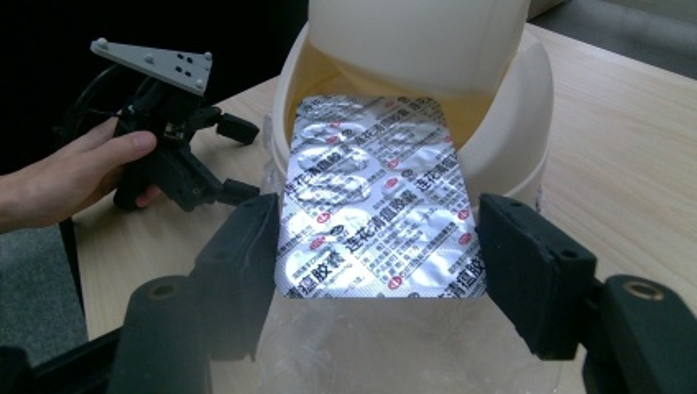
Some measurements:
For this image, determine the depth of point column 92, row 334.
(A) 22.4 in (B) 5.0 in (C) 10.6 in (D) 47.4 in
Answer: C
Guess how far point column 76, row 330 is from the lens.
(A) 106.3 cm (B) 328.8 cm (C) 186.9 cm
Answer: A
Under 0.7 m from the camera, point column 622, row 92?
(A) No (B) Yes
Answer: B
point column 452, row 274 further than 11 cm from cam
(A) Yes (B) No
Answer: B
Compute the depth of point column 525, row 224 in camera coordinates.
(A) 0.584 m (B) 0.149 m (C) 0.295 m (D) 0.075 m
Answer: D
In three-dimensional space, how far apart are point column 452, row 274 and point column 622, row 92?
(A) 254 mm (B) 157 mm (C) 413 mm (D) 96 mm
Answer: C
